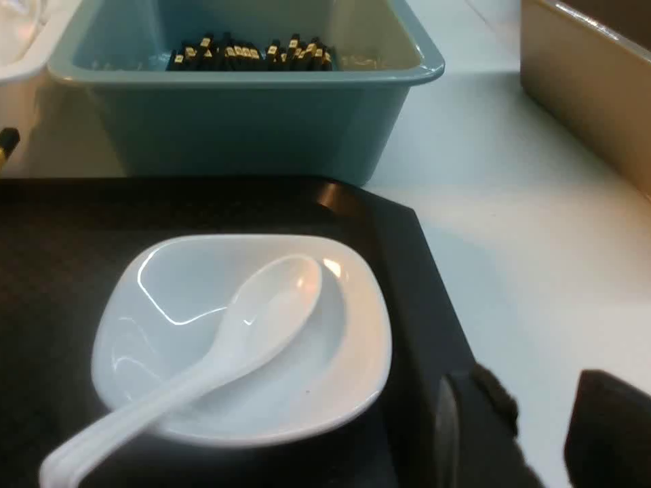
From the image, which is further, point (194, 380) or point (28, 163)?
point (28, 163)

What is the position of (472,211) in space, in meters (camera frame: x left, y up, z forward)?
(-0.097, 0.022, 0.410)

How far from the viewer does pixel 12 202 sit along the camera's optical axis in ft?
1.211

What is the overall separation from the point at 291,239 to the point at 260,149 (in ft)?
0.358

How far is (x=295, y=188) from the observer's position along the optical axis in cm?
39.1

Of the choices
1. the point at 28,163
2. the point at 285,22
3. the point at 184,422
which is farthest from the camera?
the point at 285,22

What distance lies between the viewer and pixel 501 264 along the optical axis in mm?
368

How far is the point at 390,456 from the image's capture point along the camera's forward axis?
0.247 metres

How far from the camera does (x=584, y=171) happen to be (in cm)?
45.6

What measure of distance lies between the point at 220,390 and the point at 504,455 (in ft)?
0.589

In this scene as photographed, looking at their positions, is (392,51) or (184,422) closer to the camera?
(184,422)

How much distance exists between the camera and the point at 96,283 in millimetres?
320

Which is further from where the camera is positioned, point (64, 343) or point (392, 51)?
point (392, 51)

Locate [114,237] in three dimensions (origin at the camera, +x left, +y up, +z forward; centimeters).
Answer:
(12.1, 0.4, 35.1)

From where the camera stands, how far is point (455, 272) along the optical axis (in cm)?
35.9

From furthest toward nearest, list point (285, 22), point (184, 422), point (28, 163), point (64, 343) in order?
point (285, 22)
point (28, 163)
point (64, 343)
point (184, 422)

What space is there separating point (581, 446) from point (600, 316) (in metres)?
0.252

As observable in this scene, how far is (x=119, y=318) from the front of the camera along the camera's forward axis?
263 millimetres

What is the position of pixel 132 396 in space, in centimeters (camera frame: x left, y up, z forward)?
(7.5, -6.0, 23.8)

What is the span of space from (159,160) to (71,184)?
0.180 ft

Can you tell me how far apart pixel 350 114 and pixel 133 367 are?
20.2 cm

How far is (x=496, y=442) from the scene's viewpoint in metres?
0.088

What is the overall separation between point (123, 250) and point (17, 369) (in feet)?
0.301
